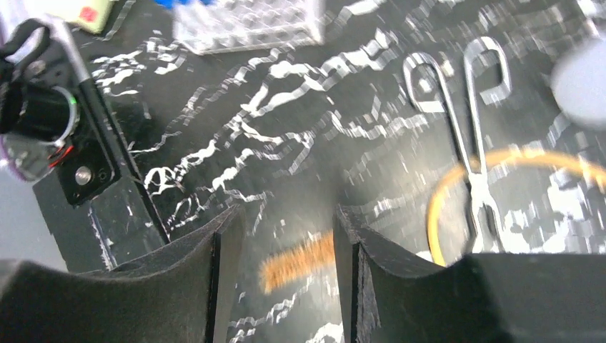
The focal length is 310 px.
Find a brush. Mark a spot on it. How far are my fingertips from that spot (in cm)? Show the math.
Where the fingertips would meet: pixel (287, 211), depth ~ 14.9 cm
Brush: pixel (289, 266), depth ~ 27.8 cm
Ahead = object depth - fingertip depth = 27.8 - 14.9 = 12.9 cm
Right of the fingertips ~ -0.5 cm
Down from the fingertips ~ 6.4 cm
Distance = sqrt(ahead**2 + right**2 + down**2) = sqrt(12.9**2 + (-0.5)**2 + 6.4**2) = 14.4 cm
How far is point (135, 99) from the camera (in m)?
0.334
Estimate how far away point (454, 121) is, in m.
0.252
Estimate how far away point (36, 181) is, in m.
0.361
